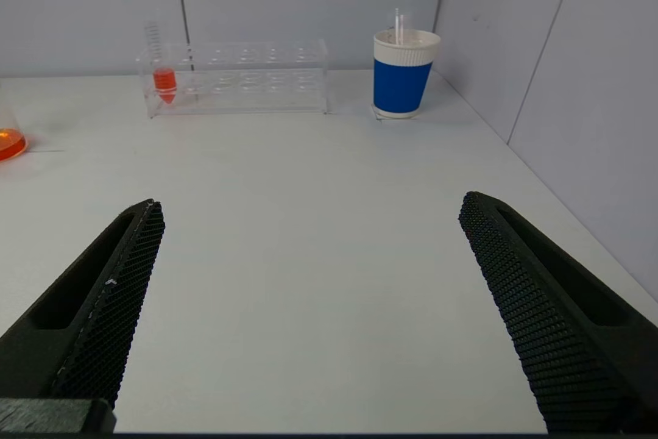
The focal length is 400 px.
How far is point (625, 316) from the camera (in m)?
0.076
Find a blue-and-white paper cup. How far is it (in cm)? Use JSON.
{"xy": [401, 60], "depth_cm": 45.1}
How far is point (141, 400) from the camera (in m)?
0.223
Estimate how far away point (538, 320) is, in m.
0.085
